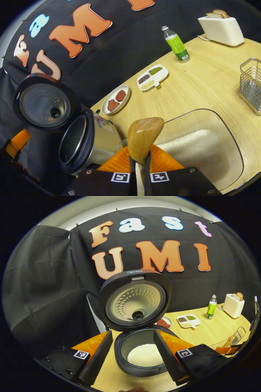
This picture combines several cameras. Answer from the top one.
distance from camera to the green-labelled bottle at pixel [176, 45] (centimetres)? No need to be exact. I'd estimate 36 cm.
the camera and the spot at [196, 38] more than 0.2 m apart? Yes.
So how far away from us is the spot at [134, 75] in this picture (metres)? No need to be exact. Estimated at 0.69 m.
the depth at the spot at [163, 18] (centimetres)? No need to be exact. Depth: 46 cm.
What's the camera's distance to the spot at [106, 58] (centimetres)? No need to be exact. Its depth is about 63 cm.
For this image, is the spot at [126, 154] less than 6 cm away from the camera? No.
